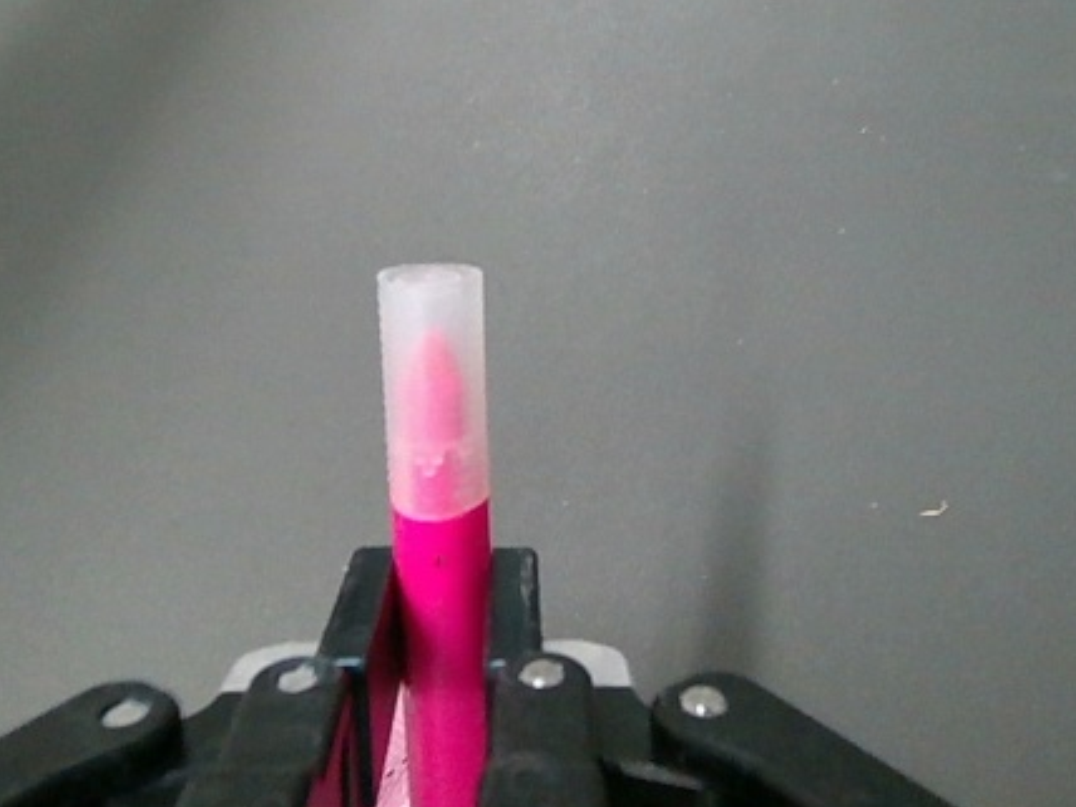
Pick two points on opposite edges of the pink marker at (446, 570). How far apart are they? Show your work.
Physical size ~ 1.4 cm
Opposite edges: (397, 573), (487, 569)
Size in the image = sqrt((487 - 397)**2 + (573 - 569)**2) = 90 px
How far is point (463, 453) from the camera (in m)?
0.142
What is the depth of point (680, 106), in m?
0.407
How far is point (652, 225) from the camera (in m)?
0.376
